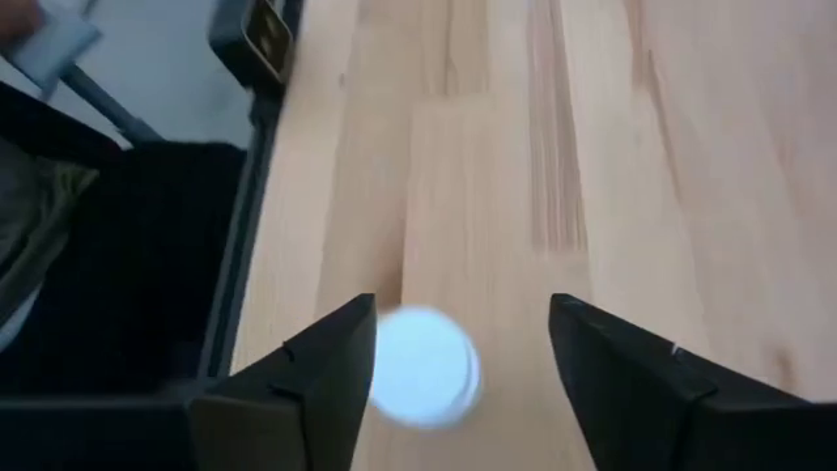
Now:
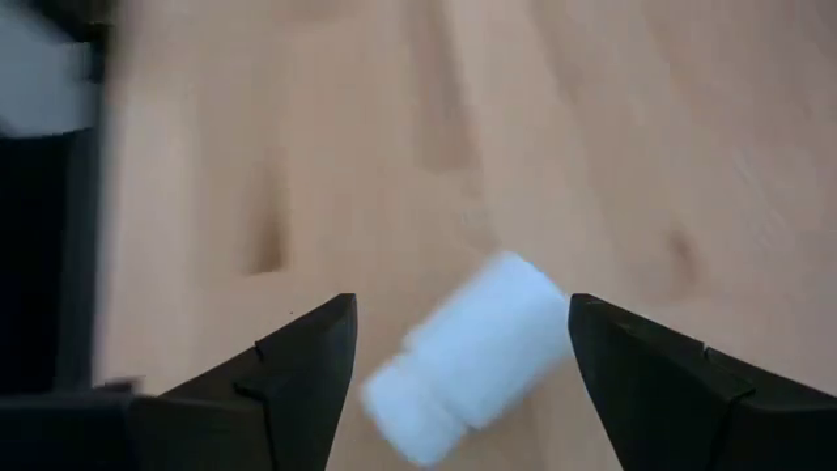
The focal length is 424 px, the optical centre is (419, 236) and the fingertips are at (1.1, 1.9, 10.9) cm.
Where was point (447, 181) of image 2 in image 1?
[553, 260]
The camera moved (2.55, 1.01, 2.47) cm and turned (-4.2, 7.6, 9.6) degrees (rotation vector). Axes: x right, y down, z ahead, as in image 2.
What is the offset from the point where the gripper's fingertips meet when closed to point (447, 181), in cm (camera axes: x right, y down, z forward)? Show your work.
Match in image 1: (553, 260)
Lens distortion: small
Corrected for the turn = (553, 260) rotated by (4.2, -7.6, -9.6) degrees = (493, 211)
Shift in x = 493 - 447 = 46 px
Pixels from centre = 493 - 419 = 74 px
Depth = (focal length × move right - pixels from centre × move ahead) / shift = (424 × 2.55 - 74 × 2.47) / 46 = (1081.2 - 182.78) / 46 = 898.42 / 46 = 19.5 cm
Right of the camera = (x - centre x) × depth / focal length = (447 - 419) × 19.5 / 424 = 1.3 cm
Down from the camera = (y - centre y) × depth / focal length = (181 - 236) × 19.5 / 424 = -2.5 cm
Offset = (right, down, depth) - fingertips = (1.3, -2.5, 19.5) - (1.1, 1.9, 10.9) = (0.2, -4.4, 8.6) cm
Between the fingers? no
